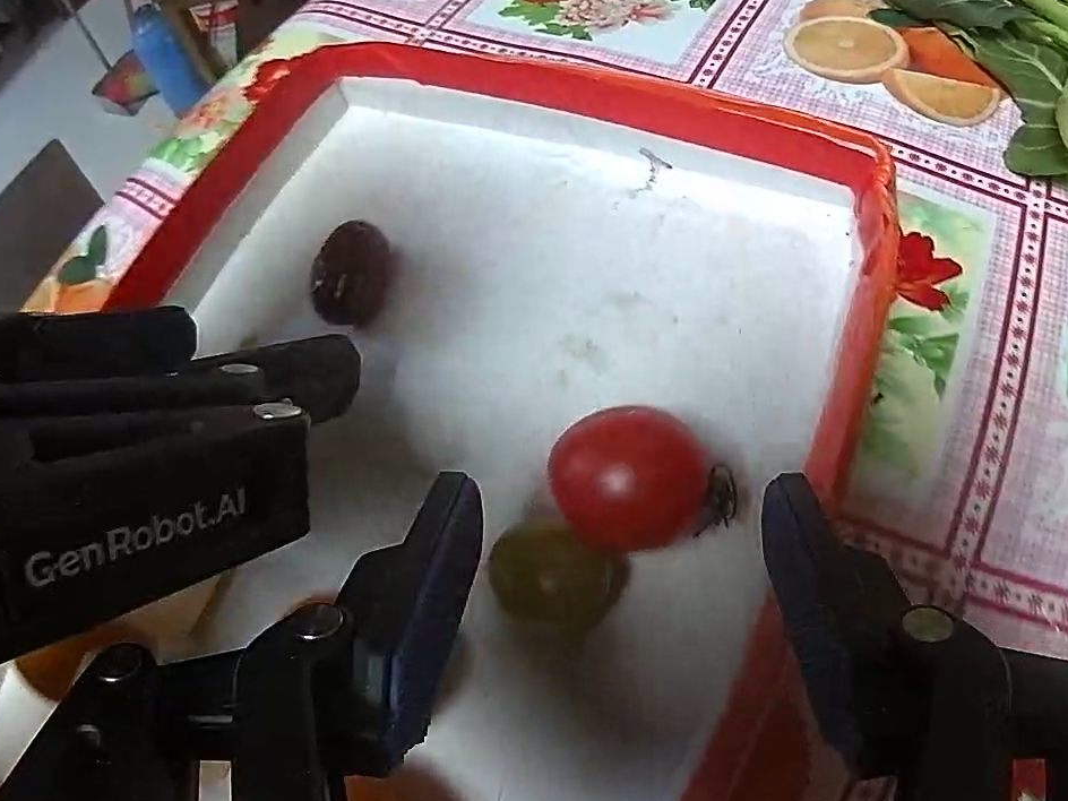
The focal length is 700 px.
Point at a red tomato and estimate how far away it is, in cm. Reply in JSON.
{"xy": [634, 482], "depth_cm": 13.0}
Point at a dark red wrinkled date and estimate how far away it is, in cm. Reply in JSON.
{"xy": [351, 273], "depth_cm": 18.1}
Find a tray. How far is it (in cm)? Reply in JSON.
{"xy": [596, 237], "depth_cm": 19.7}
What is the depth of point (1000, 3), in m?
0.22
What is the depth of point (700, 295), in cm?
18.2
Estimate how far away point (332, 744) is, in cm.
6.2
